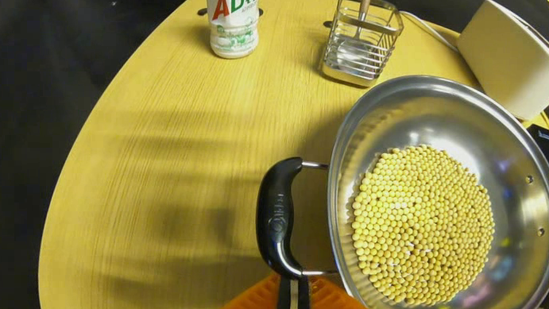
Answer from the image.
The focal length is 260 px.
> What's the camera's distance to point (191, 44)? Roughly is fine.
Approx. 0.32 metres.
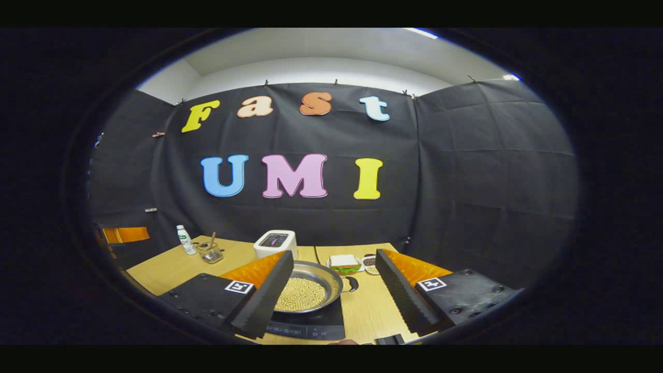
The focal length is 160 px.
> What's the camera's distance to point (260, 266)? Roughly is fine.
Approx. 0.11 metres.
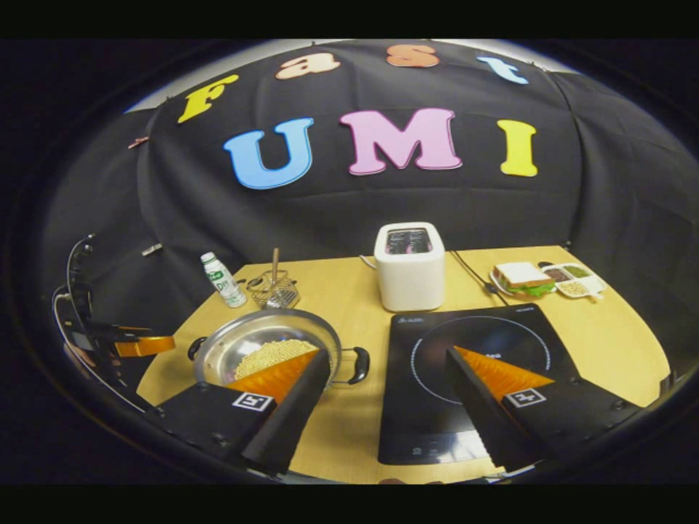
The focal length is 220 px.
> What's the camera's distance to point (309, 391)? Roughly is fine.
Approx. 0.10 metres.
